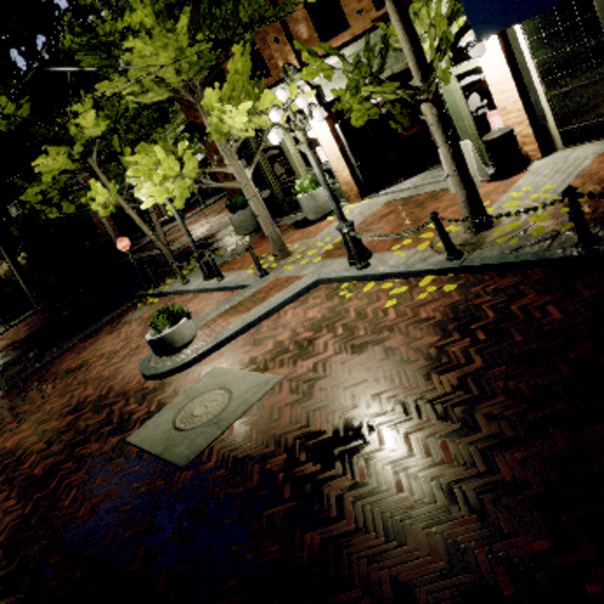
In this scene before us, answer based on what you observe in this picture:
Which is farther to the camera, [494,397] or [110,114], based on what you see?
[110,114]

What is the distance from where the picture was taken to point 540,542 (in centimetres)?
447

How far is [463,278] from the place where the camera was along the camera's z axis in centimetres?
898

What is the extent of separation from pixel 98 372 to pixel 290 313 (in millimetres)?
5359

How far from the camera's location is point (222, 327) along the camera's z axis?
11.6m

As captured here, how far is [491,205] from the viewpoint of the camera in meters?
11.0

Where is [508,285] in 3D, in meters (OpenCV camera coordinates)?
(2.82, -0.25, 8.16)

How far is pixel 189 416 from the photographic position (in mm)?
8804

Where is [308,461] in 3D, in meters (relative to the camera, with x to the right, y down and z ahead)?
(0.04, 1.79, 6.50)

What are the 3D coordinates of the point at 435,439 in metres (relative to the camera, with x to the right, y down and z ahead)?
(1.31, 1.37, 5.95)

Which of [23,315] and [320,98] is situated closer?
[320,98]

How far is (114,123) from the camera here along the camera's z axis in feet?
54.3

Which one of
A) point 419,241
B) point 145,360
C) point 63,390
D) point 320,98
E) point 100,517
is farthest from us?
point 320,98

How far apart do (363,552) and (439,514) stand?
2.37 ft

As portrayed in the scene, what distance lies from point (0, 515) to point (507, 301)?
8267 mm

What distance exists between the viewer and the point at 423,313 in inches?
335

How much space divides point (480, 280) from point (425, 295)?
84 centimetres

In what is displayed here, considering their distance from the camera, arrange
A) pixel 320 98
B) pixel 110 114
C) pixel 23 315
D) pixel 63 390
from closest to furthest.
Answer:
1. pixel 63 390
2. pixel 320 98
3. pixel 110 114
4. pixel 23 315

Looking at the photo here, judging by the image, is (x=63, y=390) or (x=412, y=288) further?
(x=63, y=390)

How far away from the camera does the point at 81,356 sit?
15152mm

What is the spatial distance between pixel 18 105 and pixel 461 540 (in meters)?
17.1

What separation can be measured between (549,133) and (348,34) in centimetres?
505

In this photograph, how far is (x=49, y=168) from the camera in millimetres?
14942
